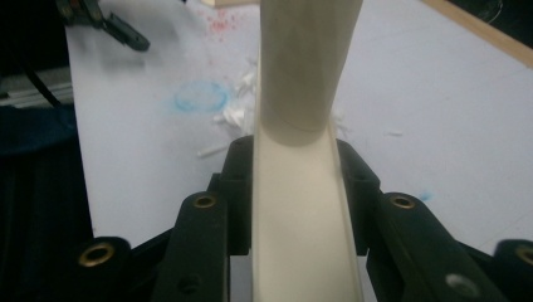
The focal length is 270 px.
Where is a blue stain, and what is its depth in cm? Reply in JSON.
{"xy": [200, 97], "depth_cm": 25.6}
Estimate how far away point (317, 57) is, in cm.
7.4
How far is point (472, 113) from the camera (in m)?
0.275
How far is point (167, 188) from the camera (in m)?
0.197
